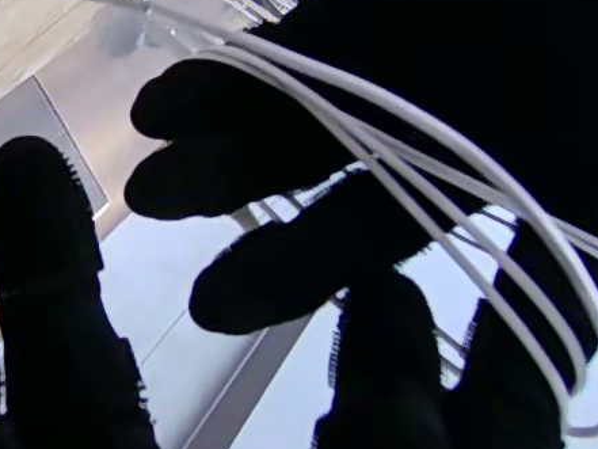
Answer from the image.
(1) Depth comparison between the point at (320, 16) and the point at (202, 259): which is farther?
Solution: The point at (202, 259)
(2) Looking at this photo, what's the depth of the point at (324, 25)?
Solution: 184 mm
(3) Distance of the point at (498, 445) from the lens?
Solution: 176 mm
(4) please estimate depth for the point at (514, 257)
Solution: 178 mm
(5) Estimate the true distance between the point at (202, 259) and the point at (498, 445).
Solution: 474 mm
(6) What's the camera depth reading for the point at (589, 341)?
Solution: 185 mm
